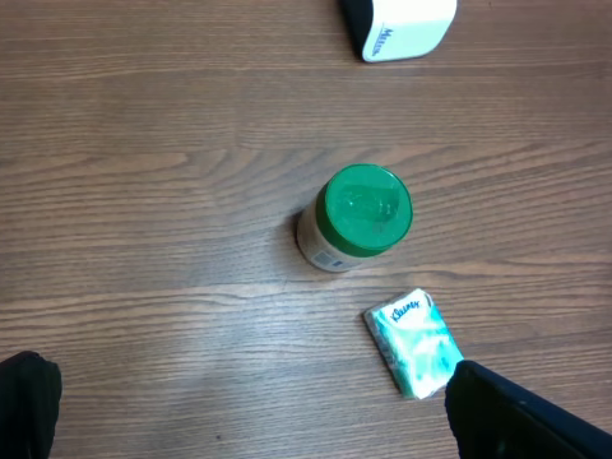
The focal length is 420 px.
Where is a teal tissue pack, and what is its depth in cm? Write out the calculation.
Pixel: (418, 348)
Edges: (394, 301), (439, 388)
Span in pixels = sqrt((439 - 394)^2 + (388 - 301)^2) = 98 px
Actual span: about 7.4 cm
Depth = focal length * actual span / span in pixels = 420 * 7.4 / 98 = 31.7 cm
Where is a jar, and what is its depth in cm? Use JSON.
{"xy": [356, 218], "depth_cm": 28.6}
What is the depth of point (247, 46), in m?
0.42
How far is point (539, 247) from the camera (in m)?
0.40
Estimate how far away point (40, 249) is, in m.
0.34
